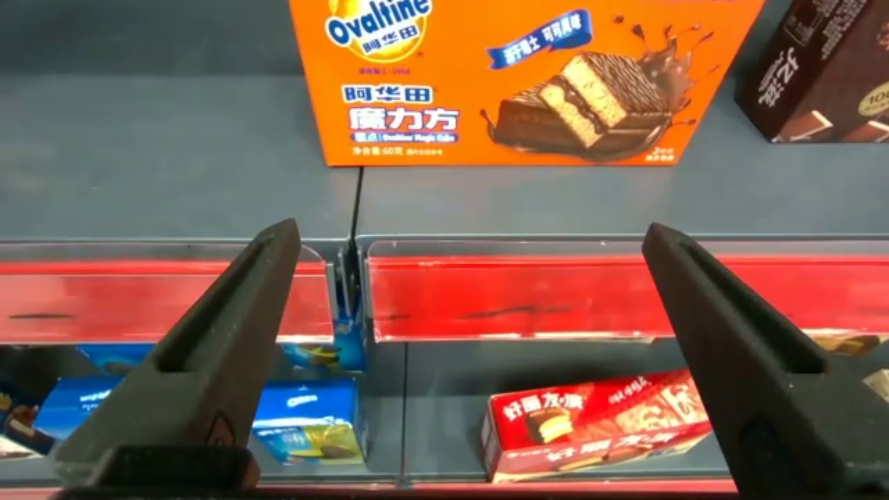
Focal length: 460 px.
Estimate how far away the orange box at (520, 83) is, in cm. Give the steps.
Actual size ~ 16.7 cm
Edges: (309, 83), (718, 83)
Size in the image = 718 - 309 = 409 px
Distance = focal length * actual size / size in the image = 460 * 16.7 / 409 = 18.8 cm
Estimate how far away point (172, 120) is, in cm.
24.1
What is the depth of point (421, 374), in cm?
54.6
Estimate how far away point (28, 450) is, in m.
0.443
